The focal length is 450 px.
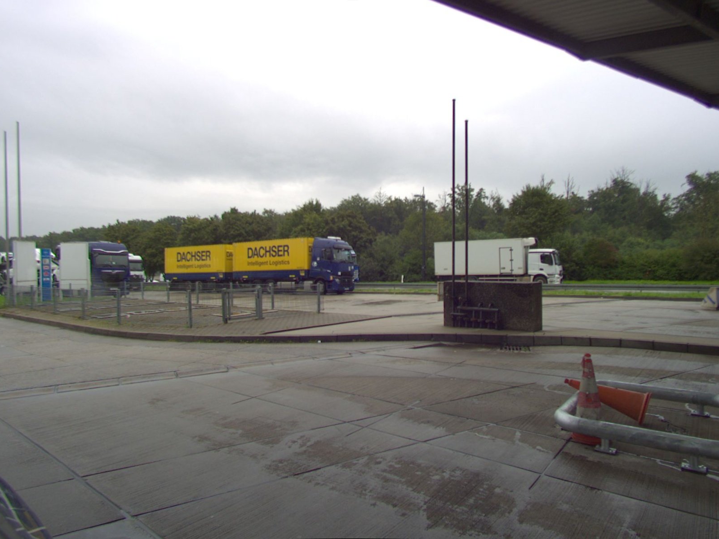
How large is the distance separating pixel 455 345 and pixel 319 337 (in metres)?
2.84

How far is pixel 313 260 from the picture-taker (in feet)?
103

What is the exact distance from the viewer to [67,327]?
13.1m

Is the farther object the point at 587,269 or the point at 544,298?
the point at 587,269

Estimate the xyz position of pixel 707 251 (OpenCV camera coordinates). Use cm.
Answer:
(2740, -137, 3555)

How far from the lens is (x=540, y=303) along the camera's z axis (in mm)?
9767

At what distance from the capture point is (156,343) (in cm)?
998

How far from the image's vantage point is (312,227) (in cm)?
5302

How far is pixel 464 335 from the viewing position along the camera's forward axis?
9.45 metres

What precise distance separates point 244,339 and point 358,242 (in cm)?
4445

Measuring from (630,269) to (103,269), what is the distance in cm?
4211

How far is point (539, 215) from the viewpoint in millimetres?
43506

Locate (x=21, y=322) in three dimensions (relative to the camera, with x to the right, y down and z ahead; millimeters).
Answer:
(-11743, 1789, 15462)

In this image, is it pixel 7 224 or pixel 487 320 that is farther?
pixel 7 224

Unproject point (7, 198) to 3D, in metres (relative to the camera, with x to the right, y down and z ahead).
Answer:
(-21.09, -4.13, 26.68)

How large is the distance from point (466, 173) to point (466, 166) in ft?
0.62

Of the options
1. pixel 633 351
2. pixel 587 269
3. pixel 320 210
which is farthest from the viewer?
pixel 320 210

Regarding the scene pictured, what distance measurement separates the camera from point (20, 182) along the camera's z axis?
82.3ft

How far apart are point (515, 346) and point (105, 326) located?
1038cm

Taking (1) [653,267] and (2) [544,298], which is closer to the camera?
(2) [544,298]

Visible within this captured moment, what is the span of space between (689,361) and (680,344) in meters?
0.94

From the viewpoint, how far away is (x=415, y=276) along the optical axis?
47.2 meters

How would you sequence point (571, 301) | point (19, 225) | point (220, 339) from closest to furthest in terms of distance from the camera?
point (220, 339) → point (571, 301) → point (19, 225)
